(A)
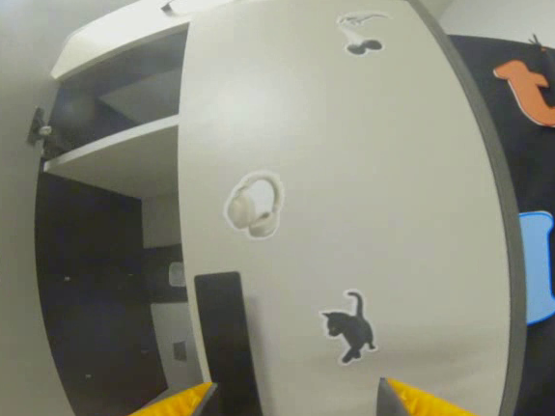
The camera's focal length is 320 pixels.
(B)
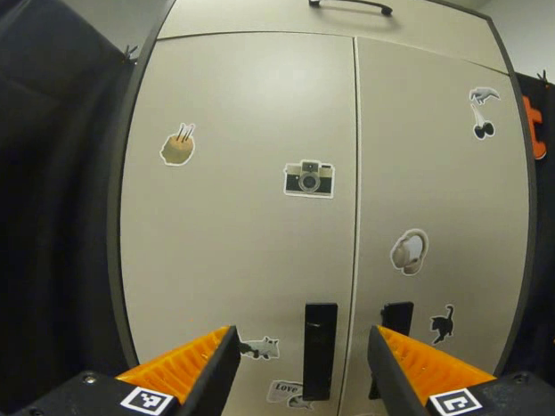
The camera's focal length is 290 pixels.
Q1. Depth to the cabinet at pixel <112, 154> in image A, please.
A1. approximately 0.353 m

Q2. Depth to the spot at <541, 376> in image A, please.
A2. approximately 0.440 m

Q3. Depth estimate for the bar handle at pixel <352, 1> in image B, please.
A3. approximately 0.274 m

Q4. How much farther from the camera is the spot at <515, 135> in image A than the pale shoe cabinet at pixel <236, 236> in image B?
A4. 0.315 m

